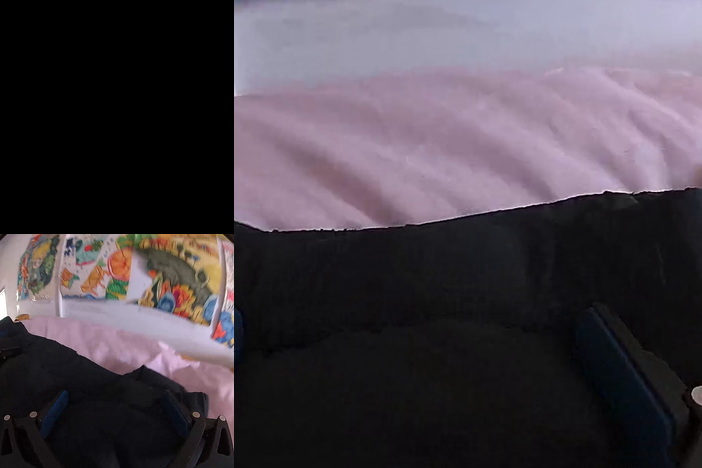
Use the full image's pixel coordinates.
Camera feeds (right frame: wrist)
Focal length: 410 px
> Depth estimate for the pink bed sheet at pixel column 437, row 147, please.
Its depth is about 19.9 centimetres.
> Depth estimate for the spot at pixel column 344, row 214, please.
Its depth is about 16.2 centimetres.
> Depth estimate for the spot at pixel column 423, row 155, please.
Its depth is about 19.4 centimetres.
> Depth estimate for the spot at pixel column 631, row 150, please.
Its depth is about 22.5 centimetres.
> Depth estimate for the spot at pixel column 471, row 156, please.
Its depth is about 19.9 centimetres.
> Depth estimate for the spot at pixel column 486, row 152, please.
Its depth is about 20.3 centimetres.
